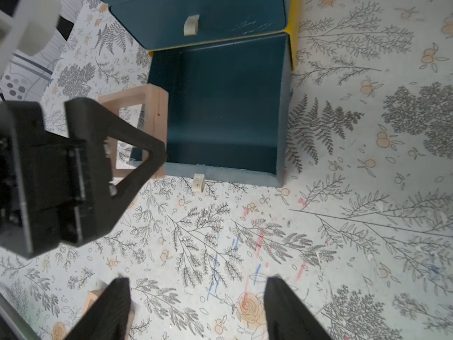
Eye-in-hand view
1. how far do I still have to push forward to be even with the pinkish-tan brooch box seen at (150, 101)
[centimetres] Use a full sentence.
Depth-wise, along the approach, the pinkish-tan brooch box seen at (150, 101) lies in front of the fingers by 13.0 centimetres.
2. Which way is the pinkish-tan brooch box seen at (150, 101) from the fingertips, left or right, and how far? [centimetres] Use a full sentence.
Compared with the fingertips, the pinkish-tan brooch box seen at (150, 101) sits off to the side by 3.9 centimetres left.
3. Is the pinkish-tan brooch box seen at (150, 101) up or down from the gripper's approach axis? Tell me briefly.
The gripper should go up.
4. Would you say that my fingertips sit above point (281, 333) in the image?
Yes.
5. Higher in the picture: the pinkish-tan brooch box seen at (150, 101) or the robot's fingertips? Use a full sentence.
The pinkish-tan brooch box seen at (150, 101) is higher in the picture.
